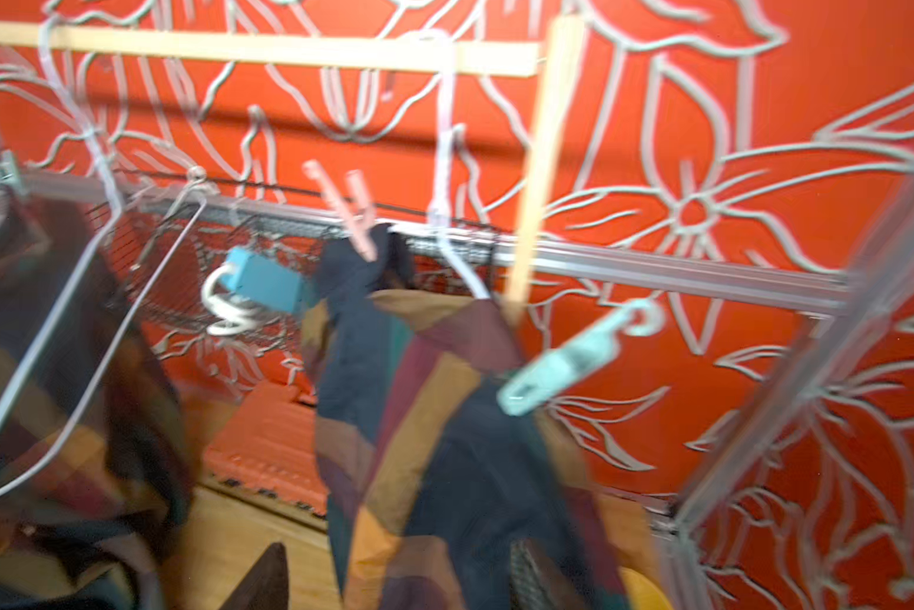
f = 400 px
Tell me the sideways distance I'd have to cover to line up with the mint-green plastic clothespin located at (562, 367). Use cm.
Right 6.3 centimeters

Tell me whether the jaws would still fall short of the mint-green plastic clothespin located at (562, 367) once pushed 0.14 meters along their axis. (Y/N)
N

